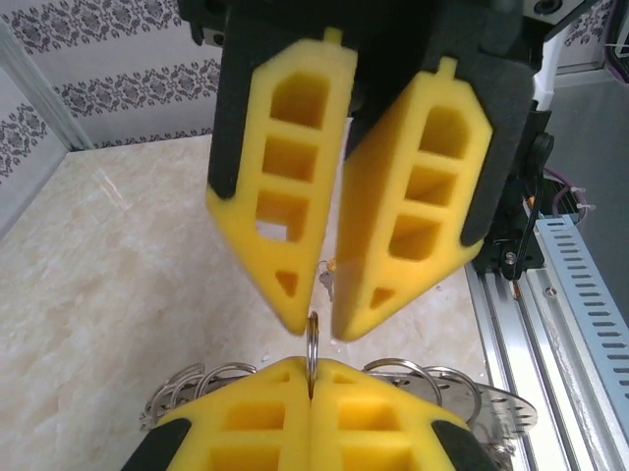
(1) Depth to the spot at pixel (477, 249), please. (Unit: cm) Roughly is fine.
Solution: around 9 cm
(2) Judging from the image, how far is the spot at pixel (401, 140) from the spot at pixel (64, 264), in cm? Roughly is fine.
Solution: around 61 cm
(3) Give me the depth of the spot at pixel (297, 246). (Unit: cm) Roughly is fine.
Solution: around 8 cm
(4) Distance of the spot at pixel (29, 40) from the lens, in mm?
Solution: around 689 mm
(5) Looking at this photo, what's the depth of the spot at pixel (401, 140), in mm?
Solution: around 81 mm
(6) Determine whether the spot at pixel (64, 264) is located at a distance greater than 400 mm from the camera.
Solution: yes
